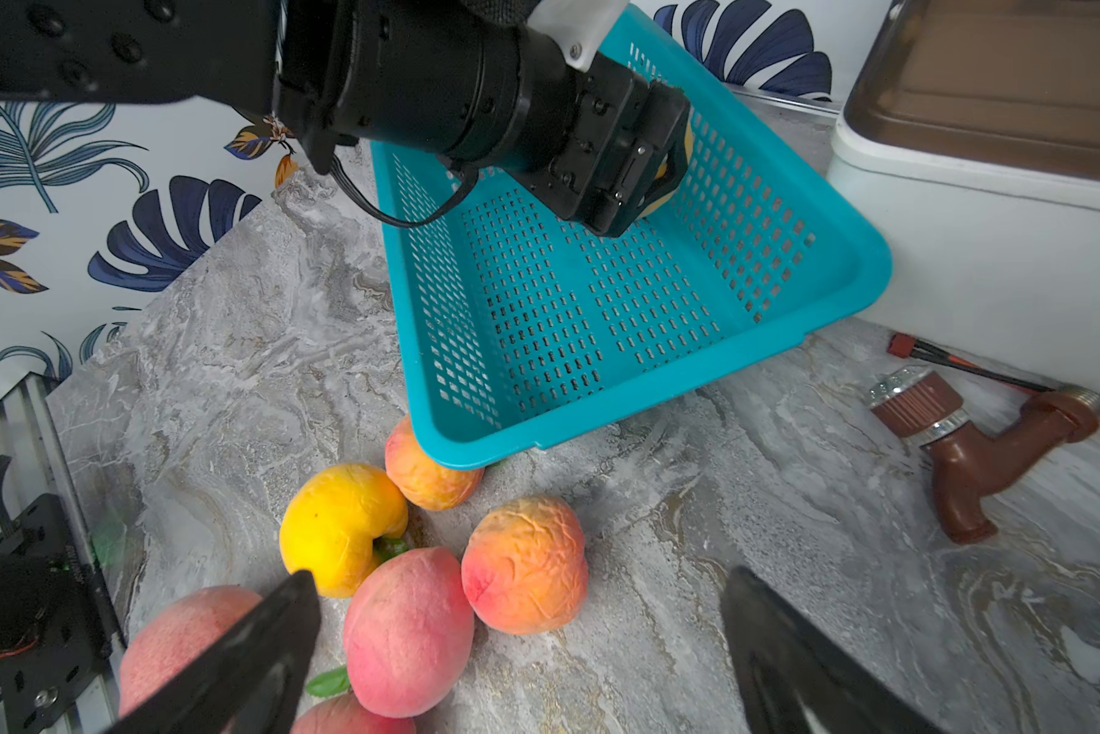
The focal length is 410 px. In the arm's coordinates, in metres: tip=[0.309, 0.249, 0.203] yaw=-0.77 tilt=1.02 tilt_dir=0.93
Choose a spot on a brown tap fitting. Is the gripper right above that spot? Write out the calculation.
Brown tap fitting: pixel (984, 444)
Where the gripper would land: (590, 613)
Offset right in the picture ≈ 0.223 m
Offset up in the picture ≈ 0.075 m
Picture right, in the arm's axes = (cos(yaw), sin(yaw)) = (cos(-0.77), sin(-0.77)) = (0.718, -0.696)
Picture up, in the arm's axes = (-sin(yaw), cos(yaw)) = (0.696, 0.718)
Move = offset right * picture right + offset up * picture up = 0.223 * (0.718, -0.696) + 0.075 * (0.696, 0.718) = (0.212, -0.101) m
Goal = tip + move = (0.309, 0.249) + (0.212, -0.101) = (0.521, 0.148) m
Length of the move = sqrt(0.212^2 + (-0.101)^2) = 0.235 m
Lined up (within 0.02 m)? 0.235 >= 0.02, so no
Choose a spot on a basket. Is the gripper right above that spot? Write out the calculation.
Basket: pixel (590, 304)
Where the gripper would land: (590, 613)
Offset right in the picture ≈ 0.016 m
Offset up in the picture ≈ 0.216 m
Picture right, in the arm's axes = (cos(yaw), sin(yaw)) = (cos(-0.77), sin(-0.77)) = (0.718, -0.696)
Picture up, in the arm's axes = (-sin(yaw), cos(yaw)) = (0.696, 0.718)
Move = offset right * picture right + offset up * picture up = 0.016 * (0.718, -0.696) + 0.216 * (0.696, 0.718) = (0.162, 0.144) m
Goal = tip + move = (0.309, 0.249) + (0.162, 0.144) = (0.471, 0.393) m
Length of the move = sqrt(0.162^2 + 0.144^2) = 0.217 m
Lined up (within 0.02 m)? 0.217 >= 0.02, so no
